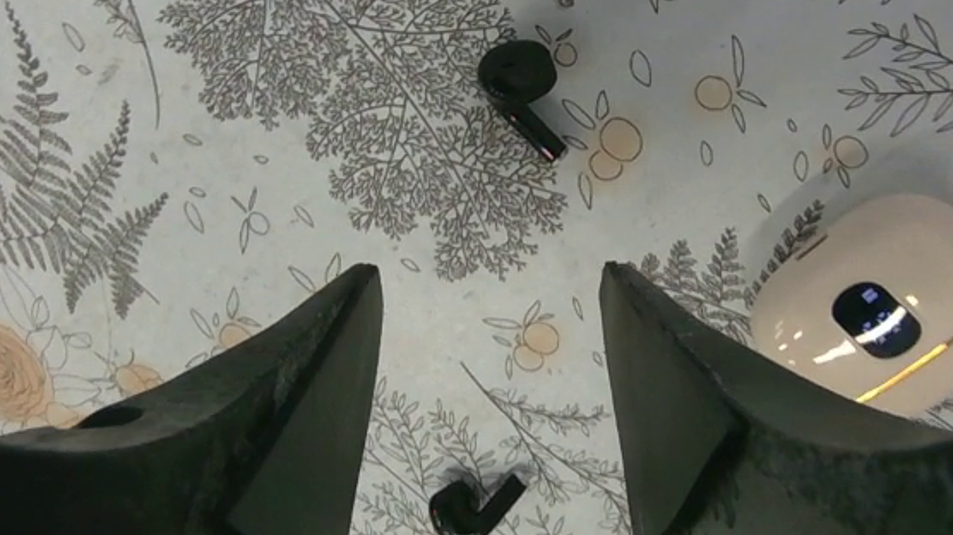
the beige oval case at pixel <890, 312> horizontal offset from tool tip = Right by 3.3 in.
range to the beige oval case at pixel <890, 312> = 6.1 in.
